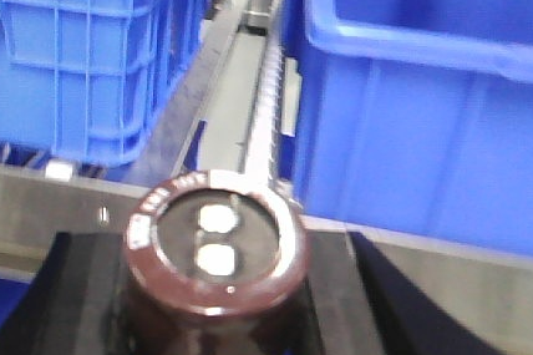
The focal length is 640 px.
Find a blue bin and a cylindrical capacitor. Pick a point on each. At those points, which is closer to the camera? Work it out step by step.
Blue bin: pixel (452, 122), depth ≈ 43.9 cm
Cylindrical capacitor: pixel (214, 242), depth ≈ 10.2 cm
Depths: 10.2 < 43.9
Closer: cylindrical capacitor
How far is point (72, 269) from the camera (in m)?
0.10
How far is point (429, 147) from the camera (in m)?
0.45
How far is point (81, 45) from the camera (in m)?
0.49
